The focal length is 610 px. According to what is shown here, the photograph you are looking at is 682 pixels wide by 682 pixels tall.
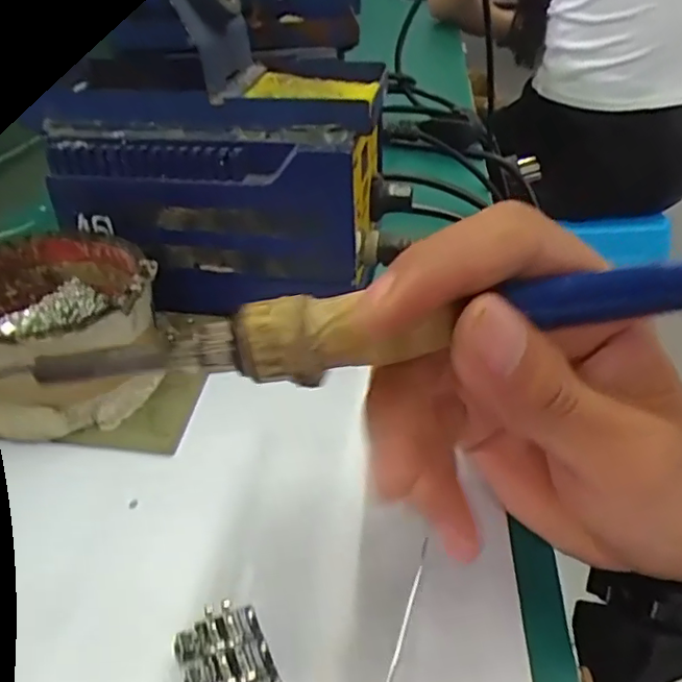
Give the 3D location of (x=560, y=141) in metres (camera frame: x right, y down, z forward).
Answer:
(0.298, -0.271, 0.831)

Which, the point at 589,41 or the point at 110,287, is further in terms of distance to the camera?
the point at 589,41

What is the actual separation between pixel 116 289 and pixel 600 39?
798mm

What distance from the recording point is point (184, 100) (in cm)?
25.9

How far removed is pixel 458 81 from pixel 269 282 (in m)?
1.012

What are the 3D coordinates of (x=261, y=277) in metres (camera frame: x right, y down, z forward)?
(-0.037, -0.029, 0.282)

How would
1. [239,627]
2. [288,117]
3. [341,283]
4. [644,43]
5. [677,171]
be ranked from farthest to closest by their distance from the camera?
[677,171] > [644,43] > [341,283] > [288,117] > [239,627]

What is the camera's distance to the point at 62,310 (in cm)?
26.2

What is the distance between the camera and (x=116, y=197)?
0.888 ft

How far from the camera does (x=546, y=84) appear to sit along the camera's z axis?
91.9 centimetres

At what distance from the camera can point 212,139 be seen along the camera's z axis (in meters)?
0.259

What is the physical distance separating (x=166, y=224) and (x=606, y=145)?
75.5cm

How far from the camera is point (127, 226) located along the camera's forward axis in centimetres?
27.9

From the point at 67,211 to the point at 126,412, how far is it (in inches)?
4.03

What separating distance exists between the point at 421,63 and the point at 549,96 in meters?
0.246

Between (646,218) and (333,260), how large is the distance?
914mm

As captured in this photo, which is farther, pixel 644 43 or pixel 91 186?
pixel 644 43

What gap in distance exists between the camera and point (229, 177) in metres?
0.258

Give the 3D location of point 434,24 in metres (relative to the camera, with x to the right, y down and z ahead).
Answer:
(0.154, -0.521, 1.009)

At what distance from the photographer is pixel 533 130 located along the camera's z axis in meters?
0.853

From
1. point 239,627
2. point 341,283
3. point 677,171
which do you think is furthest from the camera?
point 677,171

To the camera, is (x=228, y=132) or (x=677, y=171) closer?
(x=228, y=132)

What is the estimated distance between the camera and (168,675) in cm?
16.9
